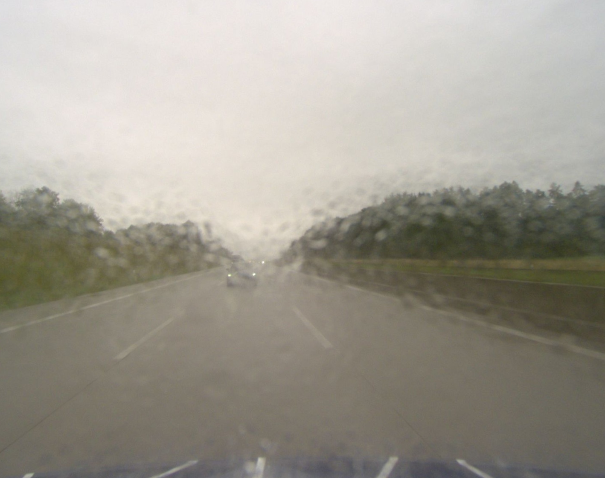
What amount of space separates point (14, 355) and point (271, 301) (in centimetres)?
912

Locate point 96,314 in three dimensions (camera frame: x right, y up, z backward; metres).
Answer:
(-7.01, -2.54, -12.27)

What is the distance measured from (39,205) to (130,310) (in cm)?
3369

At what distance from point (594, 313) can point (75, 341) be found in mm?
9945

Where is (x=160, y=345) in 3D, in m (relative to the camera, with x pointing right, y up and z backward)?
(-2.90, -2.15, -7.44)

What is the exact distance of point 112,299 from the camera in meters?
16.9

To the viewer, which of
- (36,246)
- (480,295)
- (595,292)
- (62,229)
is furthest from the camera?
(62,229)

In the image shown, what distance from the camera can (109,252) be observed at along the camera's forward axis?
44.4m

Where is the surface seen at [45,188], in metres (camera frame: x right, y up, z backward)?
(-27.82, 5.42, -39.44)

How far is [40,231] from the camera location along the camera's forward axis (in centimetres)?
3733

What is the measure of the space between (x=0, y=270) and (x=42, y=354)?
63.5 feet

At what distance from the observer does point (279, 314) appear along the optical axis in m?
11.5

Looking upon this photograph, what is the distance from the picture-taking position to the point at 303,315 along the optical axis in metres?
11.3

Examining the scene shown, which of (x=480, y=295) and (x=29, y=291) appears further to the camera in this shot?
(x=29, y=291)

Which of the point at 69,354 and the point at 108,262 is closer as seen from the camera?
the point at 69,354

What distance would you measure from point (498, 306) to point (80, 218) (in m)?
54.6

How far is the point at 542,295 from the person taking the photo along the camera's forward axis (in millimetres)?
8226

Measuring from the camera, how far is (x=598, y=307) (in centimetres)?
698

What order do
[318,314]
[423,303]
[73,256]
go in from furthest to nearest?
[73,256] → [423,303] → [318,314]

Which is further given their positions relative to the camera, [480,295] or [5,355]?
[480,295]

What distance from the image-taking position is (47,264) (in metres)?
25.8

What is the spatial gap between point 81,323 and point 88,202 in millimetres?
52121

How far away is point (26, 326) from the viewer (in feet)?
32.8
